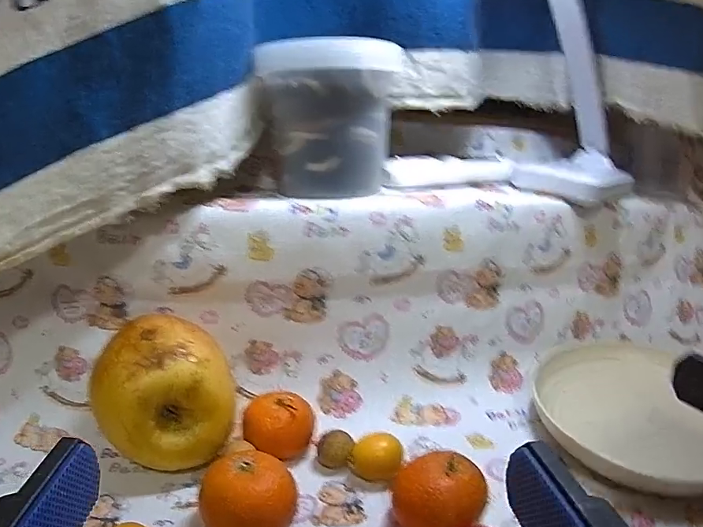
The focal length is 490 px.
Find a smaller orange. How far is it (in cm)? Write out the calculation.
Pixel: (277, 421)
Edge pixels: (244, 411), (311, 434)
Size in the image = sqrt((311 - 244)**2 + (434 - 411)**2) = 71 px
Physical size ~ 4.2 cm
Depth = focal length * physical size / size in the image = 490 * 4.2 / 71 = 29.0 cm
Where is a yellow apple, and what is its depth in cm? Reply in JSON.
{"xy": [164, 386], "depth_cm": 24.1}
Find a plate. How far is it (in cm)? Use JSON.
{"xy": [606, 400], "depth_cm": 30.7}
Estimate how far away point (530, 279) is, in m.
0.34
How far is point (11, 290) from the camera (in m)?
0.28
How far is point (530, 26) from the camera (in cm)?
36.6
